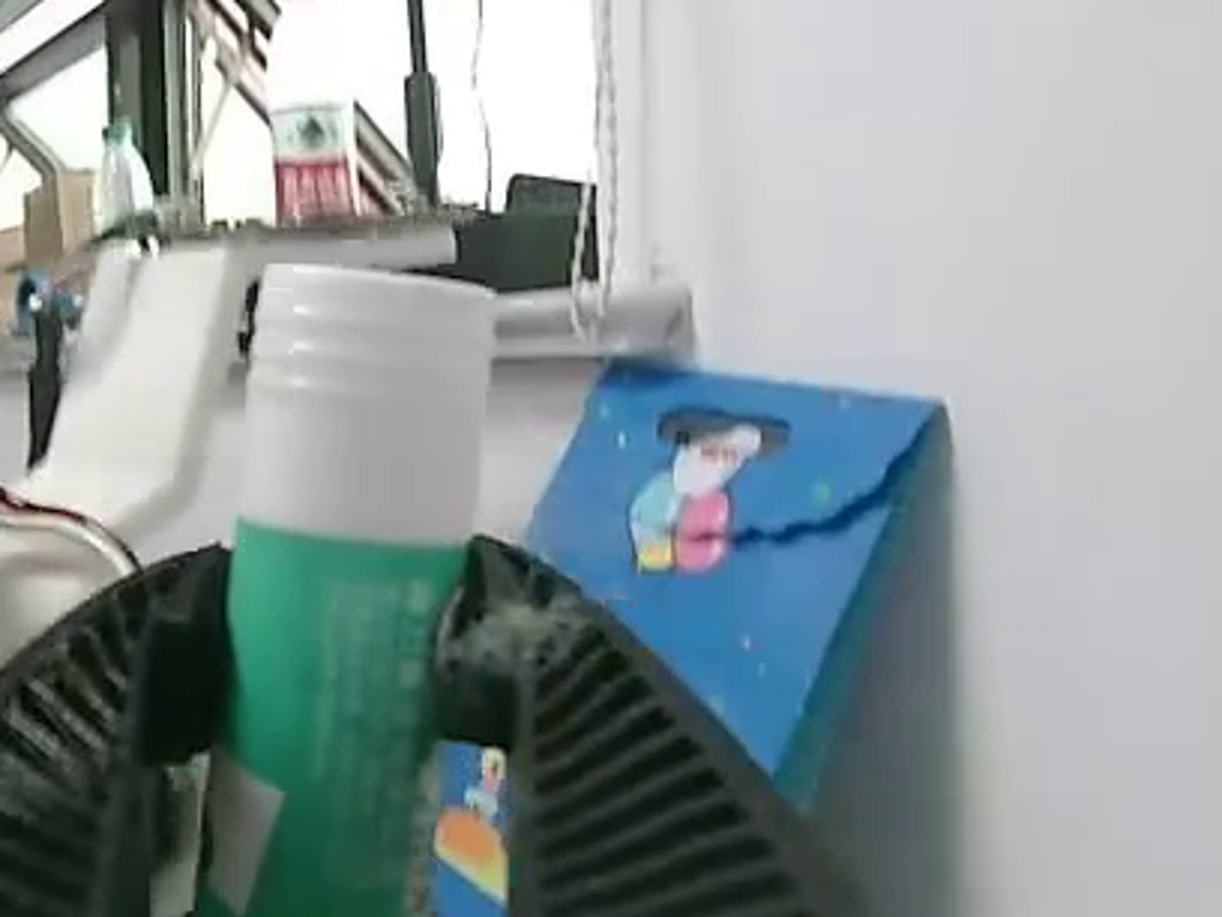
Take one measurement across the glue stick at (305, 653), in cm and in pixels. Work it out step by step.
Actual size ≈ 1.6 cm
Edges: (236, 646), (429, 666)
Size in pixels = √((429 − 236)² + (666 − 646)²) = 194 px
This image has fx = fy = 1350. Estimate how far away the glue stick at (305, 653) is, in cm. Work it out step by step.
Distance = focal length × actual size / size in pixels = 1350 × 1.6 / 194 = 11.1 cm
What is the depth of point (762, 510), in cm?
54.6
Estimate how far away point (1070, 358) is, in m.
0.483
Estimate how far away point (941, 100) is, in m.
0.525
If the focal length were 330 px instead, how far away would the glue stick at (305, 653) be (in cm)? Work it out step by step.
Distance = focal length × actual size / size in pixels = 330 × 1.6 / 194 = 2.7 cm
